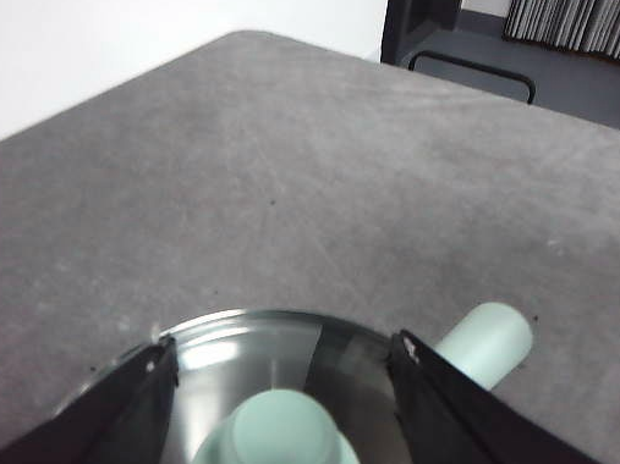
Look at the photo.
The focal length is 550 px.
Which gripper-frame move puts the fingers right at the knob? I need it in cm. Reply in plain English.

Shift 0.3cm to the left, 3.5cm down and 0.6cm forward.

